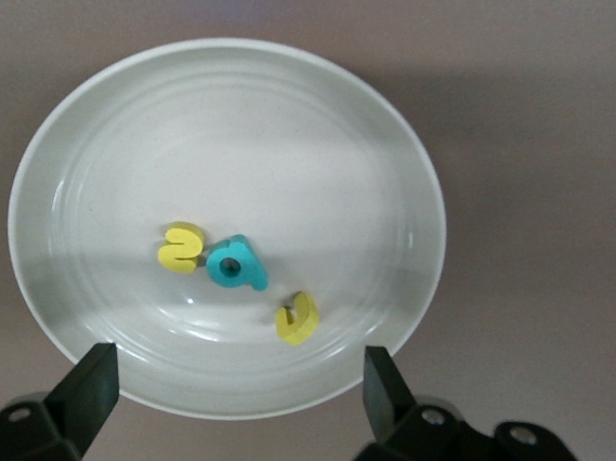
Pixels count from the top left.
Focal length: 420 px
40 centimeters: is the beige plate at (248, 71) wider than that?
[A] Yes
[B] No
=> [B]
